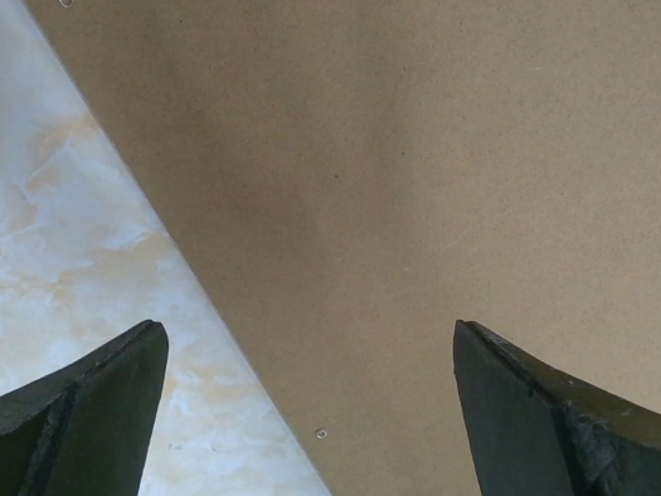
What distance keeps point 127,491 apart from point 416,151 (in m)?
0.14

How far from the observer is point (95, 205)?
0.20m

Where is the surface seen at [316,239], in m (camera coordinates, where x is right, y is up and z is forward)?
(-0.006, 0.003, 0.209)

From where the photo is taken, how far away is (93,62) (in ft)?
0.58

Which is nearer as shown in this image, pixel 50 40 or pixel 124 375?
pixel 124 375

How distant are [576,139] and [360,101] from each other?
0.261ft

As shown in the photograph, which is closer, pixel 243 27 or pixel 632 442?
pixel 632 442

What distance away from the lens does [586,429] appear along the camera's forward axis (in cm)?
8.0

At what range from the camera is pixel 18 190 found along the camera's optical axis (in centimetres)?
19.3

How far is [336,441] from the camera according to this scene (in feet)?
0.82

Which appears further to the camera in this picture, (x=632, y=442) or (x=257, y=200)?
(x=257, y=200)

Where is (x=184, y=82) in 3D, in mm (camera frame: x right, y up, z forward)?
(-50, 56, 183)

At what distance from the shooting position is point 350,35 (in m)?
0.18

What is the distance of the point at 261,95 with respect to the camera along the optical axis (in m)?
0.19

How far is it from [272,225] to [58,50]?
0.305 feet

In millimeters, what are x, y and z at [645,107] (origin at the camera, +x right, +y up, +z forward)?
(111, 50, 197)

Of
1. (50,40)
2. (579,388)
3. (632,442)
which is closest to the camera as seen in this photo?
(632,442)

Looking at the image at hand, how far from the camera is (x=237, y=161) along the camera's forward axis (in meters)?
0.20

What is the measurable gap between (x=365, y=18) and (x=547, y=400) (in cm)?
13.6

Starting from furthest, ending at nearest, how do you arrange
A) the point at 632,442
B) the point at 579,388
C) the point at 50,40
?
the point at 50,40, the point at 579,388, the point at 632,442

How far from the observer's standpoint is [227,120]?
189 millimetres

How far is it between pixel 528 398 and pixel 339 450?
0.17m

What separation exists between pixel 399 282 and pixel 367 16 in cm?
9.9
